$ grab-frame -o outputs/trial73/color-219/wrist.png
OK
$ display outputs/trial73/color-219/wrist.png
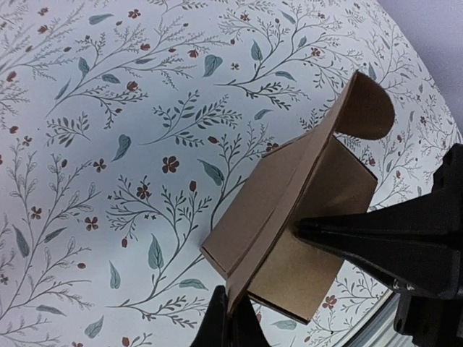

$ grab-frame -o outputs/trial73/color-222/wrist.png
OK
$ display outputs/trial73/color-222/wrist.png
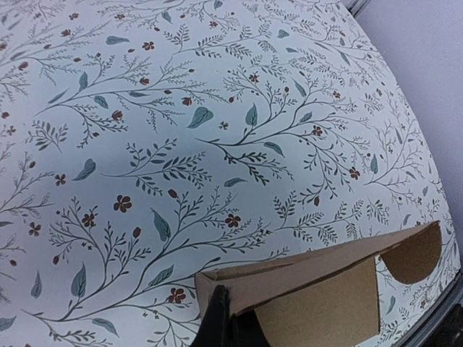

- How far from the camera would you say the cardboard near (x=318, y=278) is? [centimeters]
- About 8.0 cm.
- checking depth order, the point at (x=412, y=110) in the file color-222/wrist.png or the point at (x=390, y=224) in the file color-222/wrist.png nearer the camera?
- The closer one is the point at (x=390, y=224) in the file color-222/wrist.png.
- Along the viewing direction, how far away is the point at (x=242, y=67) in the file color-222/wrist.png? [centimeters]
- The depth is 30.5 cm.
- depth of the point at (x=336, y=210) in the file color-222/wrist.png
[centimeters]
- I'd estimate 27.1 cm.
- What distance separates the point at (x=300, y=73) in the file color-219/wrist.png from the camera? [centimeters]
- It's 28.3 cm away.
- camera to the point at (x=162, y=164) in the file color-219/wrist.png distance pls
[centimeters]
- The depth is 22.5 cm.
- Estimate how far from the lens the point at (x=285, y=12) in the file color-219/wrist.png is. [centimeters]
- About 30.4 cm.
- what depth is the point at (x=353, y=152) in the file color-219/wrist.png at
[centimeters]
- I'd say 27.8 cm.
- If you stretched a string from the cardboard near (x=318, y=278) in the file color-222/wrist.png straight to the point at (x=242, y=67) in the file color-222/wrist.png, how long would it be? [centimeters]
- I get 28.4 cm.
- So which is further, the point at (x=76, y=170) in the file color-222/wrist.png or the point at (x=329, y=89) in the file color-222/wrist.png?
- The point at (x=329, y=89) in the file color-222/wrist.png is further away.
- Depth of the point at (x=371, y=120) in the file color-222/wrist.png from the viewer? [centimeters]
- Its depth is about 34.9 cm.
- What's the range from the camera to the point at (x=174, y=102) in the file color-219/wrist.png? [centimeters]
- Approximately 24.0 cm.
